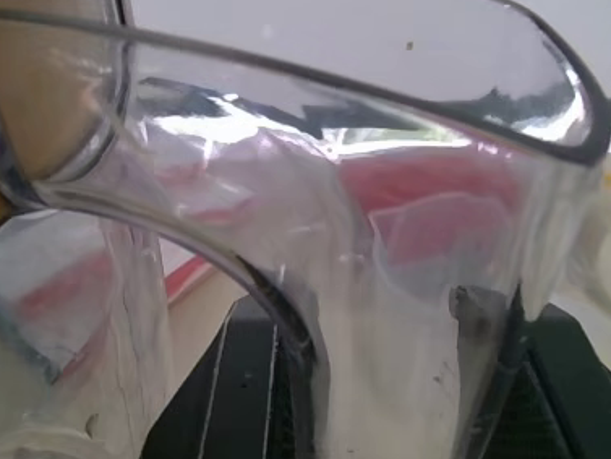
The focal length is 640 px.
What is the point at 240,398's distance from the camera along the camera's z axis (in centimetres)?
6.6

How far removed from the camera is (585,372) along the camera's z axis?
2.71 inches

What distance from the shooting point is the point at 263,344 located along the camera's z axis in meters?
0.071

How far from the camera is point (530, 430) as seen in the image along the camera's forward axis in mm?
67

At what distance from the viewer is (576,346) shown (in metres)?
0.072

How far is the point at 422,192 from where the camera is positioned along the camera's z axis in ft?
0.335

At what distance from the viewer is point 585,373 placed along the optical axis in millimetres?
69

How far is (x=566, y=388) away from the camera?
6.6cm
